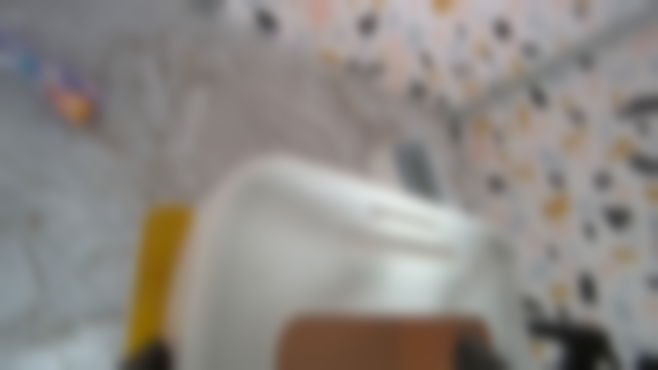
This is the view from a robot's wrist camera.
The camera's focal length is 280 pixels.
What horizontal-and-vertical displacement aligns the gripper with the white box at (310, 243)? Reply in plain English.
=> 2 mm to the left and 24 mm up to line up with the white box at (310, 243).
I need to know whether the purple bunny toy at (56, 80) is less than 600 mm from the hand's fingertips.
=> Yes
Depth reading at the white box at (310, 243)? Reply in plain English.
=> The depth is 105 mm.
